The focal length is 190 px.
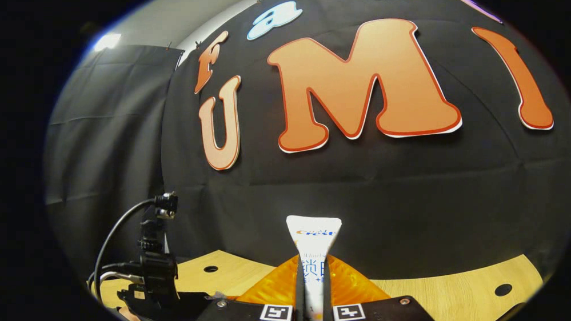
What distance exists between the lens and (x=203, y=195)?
2.219 ft

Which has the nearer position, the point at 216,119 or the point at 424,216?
the point at 424,216

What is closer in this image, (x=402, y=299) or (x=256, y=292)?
(x=402, y=299)

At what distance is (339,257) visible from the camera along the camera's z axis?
0.332m

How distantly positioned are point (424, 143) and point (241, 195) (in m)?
0.465

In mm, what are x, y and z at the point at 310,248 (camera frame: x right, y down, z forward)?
(18, 78, 128)

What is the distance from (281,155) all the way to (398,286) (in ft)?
1.421

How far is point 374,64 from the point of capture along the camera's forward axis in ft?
0.813

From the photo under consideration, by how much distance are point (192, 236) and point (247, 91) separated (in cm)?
69.4

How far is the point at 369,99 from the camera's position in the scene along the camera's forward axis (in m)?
0.263

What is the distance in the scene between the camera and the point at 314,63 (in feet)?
1.045

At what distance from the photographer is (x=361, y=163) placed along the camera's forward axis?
287 millimetres

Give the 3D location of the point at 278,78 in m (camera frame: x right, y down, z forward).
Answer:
(-0.021, -0.212, 0.378)

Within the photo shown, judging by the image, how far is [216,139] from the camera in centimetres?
56.6

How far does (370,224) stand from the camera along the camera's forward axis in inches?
11.26

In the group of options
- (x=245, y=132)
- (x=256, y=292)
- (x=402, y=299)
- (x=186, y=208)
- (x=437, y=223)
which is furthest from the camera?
(x=186, y=208)

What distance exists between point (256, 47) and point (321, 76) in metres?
0.299
